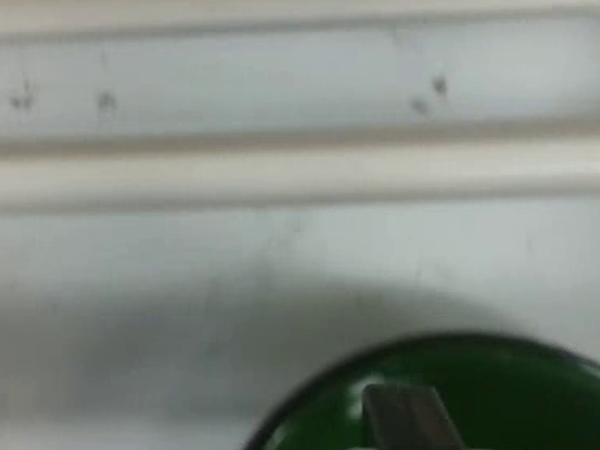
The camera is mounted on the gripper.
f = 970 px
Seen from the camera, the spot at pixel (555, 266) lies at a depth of 14.2 inches.
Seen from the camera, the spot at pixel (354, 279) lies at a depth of 14.3 inches.
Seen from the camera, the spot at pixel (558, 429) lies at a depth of 12.2 inches.
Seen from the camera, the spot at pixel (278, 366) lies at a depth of 14.0 inches.
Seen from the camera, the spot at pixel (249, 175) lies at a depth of 10.0 inches.
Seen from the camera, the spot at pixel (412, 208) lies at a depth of 14.4 inches.
